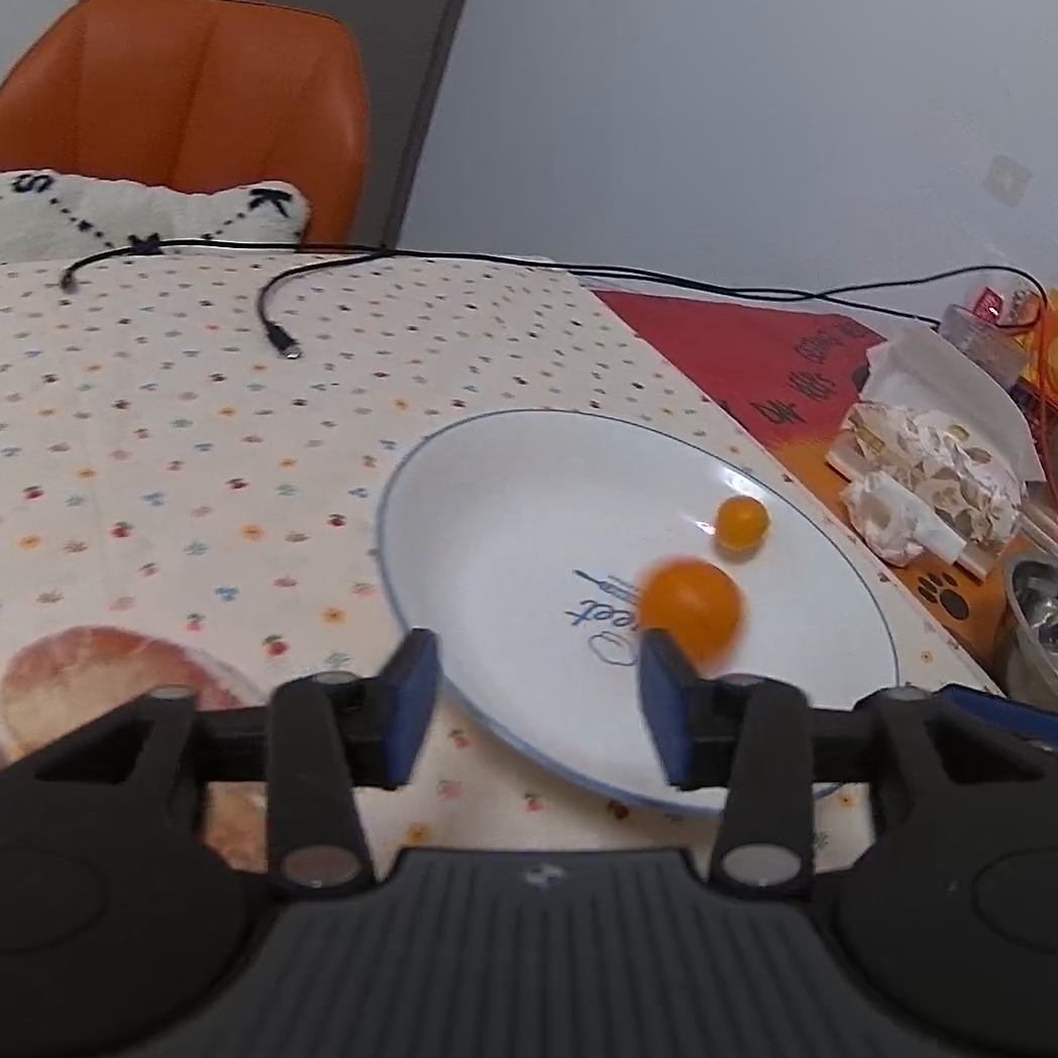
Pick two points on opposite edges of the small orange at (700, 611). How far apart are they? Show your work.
True span ≈ 3.9 cm
Edges: (647, 573), (734, 636)
Span in the image = √((734 - 647)² + (636 - 573)²) = 107 px
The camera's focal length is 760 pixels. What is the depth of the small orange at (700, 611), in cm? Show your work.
Distance from the camera = focal length · true span / span in the image = 760 · 3.9 / 107 = 27.7 cm
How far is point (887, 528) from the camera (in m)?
0.394
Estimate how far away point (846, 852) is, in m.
0.223
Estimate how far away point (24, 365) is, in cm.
30.0
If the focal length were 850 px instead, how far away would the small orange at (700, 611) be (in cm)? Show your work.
Distance from the camera = focal length · true span / span in the image = 850 · 3.9 / 107 = 31.0 cm
